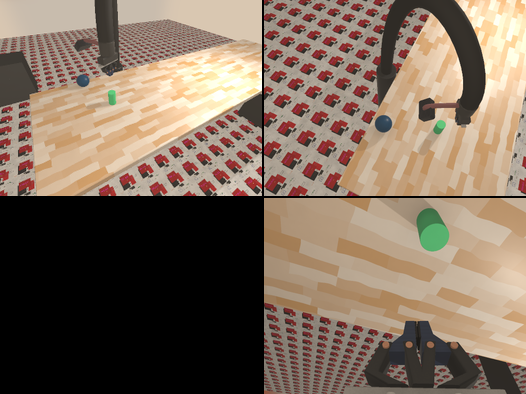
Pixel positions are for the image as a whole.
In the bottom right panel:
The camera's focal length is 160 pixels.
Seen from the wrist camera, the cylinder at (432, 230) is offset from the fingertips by 0.9 inches right.
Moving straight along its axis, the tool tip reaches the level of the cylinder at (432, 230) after 4.3 inches.
